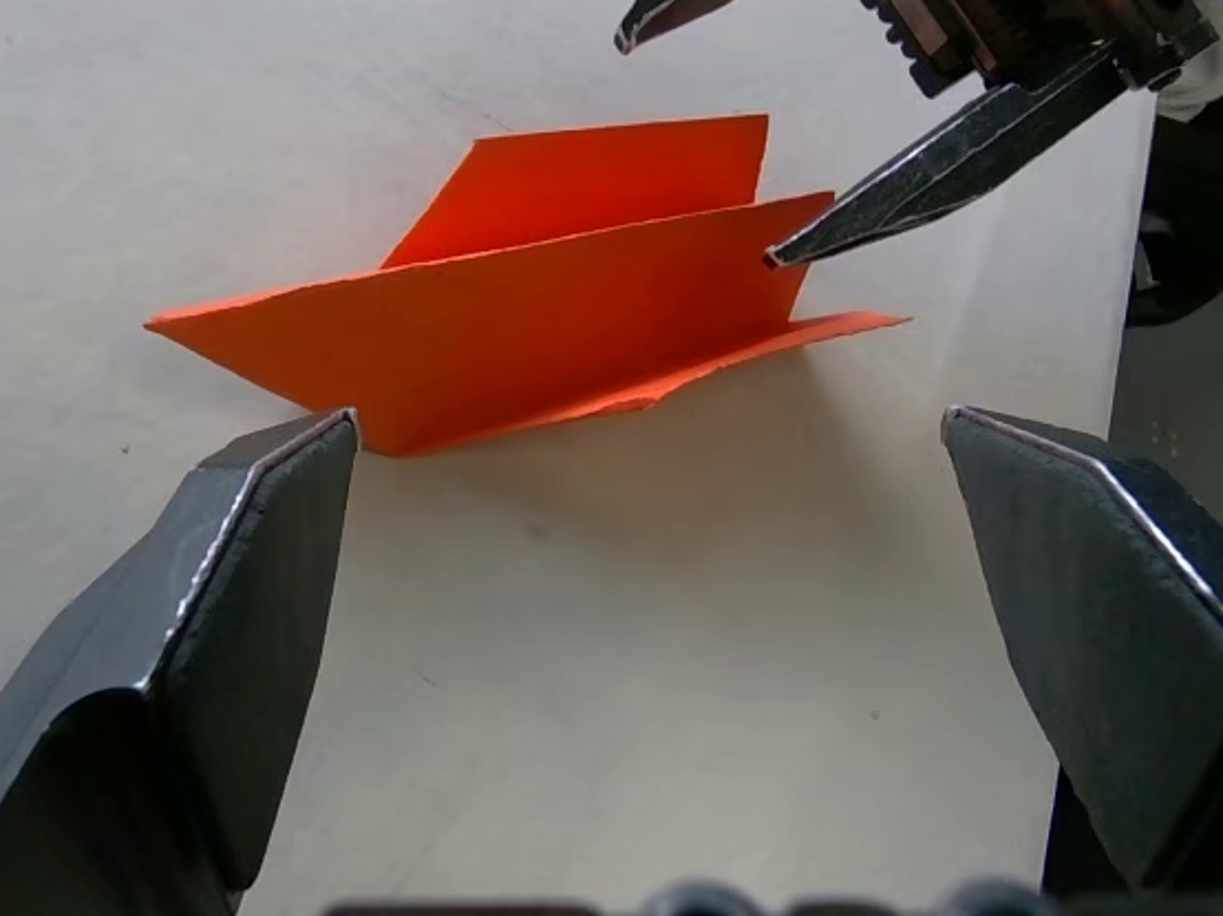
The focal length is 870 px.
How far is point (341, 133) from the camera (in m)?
0.207
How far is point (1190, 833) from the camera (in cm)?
6.3
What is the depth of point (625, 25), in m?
0.179
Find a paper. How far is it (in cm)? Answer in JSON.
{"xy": [583, 274], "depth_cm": 16.1}
